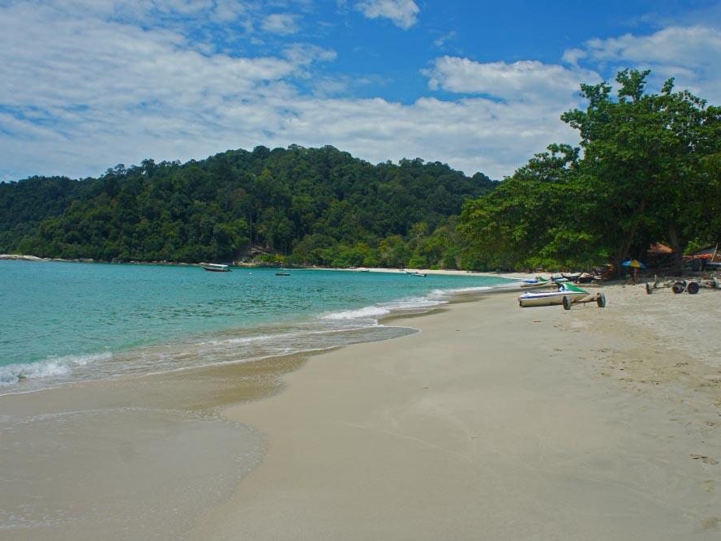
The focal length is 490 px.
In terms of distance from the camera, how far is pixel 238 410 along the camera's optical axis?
700cm

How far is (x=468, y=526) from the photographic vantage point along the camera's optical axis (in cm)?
370

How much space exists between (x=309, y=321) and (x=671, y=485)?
51.8ft

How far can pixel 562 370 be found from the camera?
8.71 m

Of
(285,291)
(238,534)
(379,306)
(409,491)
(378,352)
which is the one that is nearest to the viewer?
(238,534)

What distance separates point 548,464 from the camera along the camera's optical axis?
188 inches

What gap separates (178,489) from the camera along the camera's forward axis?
4.36 metres

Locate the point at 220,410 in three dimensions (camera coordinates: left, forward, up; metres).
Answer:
(2.04, 7.00, -2.03)

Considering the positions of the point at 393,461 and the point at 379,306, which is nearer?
the point at 393,461

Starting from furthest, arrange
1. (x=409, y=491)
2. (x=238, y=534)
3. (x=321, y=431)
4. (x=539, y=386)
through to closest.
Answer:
1. (x=539, y=386)
2. (x=321, y=431)
3. (x=409, y=491)
4. (x=238, y=534)

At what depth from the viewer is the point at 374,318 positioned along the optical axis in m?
20.1

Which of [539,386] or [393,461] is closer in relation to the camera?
[393,461]

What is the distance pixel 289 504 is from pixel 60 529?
5.77 ft

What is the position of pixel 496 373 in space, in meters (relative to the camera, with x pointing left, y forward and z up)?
(-2.47, 8.88, -1.87)

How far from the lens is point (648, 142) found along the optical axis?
1160 inches

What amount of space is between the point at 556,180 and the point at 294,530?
125ft

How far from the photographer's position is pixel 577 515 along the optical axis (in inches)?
151

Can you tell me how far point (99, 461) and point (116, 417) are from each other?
1688 millimetres

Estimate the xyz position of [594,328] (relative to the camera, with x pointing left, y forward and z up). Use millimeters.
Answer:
(-6513, 13699, -1607)

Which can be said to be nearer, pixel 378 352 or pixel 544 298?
pixel 378 352

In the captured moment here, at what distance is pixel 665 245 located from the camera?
36.4 metres

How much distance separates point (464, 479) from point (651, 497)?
152 centimetres

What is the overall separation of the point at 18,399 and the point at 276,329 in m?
9.60
